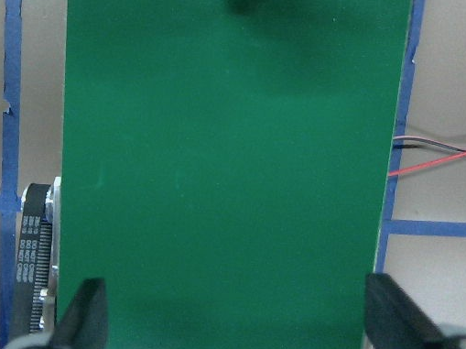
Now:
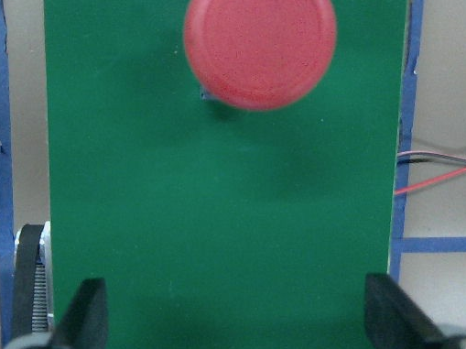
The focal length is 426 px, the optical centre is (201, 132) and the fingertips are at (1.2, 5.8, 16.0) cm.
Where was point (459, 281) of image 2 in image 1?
[442, 265]
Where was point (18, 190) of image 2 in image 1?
[25, 151]
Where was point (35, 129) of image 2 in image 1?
[44, 93]
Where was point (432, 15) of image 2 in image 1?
[433, 7]
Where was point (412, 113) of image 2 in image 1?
[408, 99]
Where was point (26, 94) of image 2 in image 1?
[38, 58]
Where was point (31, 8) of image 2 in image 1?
out of view
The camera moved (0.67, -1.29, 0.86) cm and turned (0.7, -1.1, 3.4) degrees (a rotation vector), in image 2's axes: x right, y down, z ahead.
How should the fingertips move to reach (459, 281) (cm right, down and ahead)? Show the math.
Match in image 1: (442, 265)
Lens distortion: small
Without the rotation = (442, 265) rotated by (-0.7, 1.1, -3.4) degrees = (462, 257)
Shift in y = 257 - 281 = -24 px
Pixels from centre = 257 - 132 = 125 px
Depth = (focal length * move down - pixels from centre * move ahead) / shift = (426 * (-1.29) - 125 * 0.86) / (-24) = (-549.54 - 107.5) / (-24) = -657.04 / (-24) = 27.4 cm
Right of the camera ~ 16.7 cm
Down from the camera ~ 9.7 cm
Offset = (right, down, depth) - fingertips = (16.7, 9.7, 27.4) - (1.2, 5.8, 16.0) = (15.5, 3.9, 11.4) cm
Would closing now pinch that exact spot? no
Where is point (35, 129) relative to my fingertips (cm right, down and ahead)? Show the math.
Match in image 1: (44, 93)
Lens distortion: small
Without the rotation = (44, 93) rotated by (-0.7, 1.1, -3.4) degrees = (51, 108)
Shift in y = 108 - 129 = -21 px
Pixels from centre = 108 - 132 = -24 px
Depth = (focal length * move down - pixels from centre * move ahead) / shift = (426 * (-1.29) - (-24) * 0.86) / (-21) = (-549.54 - (-20.64)) / (-21) = -528.9 / (-21) = 25.2 cm
Right of the camera = (x - centre x) * depth / focal length = (35 - 201) * 25.2 / 426 = -9.8 cm
Down from the camera = (y - centre y) * depth / focal length = (129 - 132) * 25.2 / 426 = -0.2 cm
Offset = (right, down, depth) - fingertips = (-9.8, -0.2, 25.2) - (1.2, 5.8, 16.0) = (-11.0, -6.0, 9.2) cm
Would closing now pinch that exact spot? no
